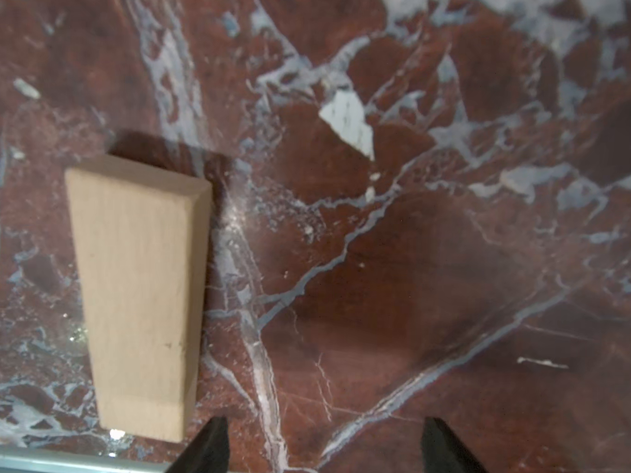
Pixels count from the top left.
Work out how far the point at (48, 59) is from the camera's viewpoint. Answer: 7.6 cm
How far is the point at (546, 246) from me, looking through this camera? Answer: 8.7 cm
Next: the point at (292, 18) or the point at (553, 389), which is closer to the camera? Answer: the point at (292, 18)
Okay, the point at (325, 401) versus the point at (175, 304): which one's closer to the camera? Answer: the point at (175, 304)
